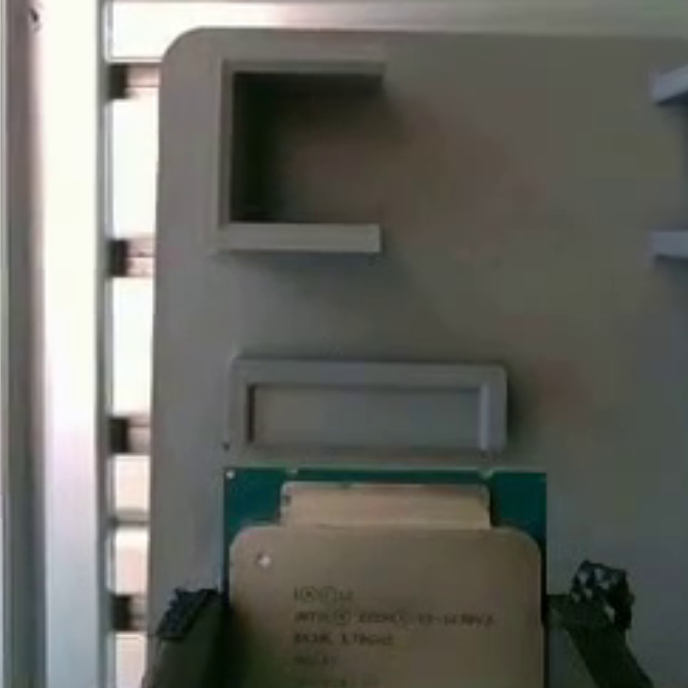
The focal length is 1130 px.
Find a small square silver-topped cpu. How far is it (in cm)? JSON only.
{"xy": [386, 610], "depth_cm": 15.2}
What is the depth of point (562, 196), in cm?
24.4
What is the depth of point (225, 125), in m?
0.21
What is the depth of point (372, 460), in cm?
23.6
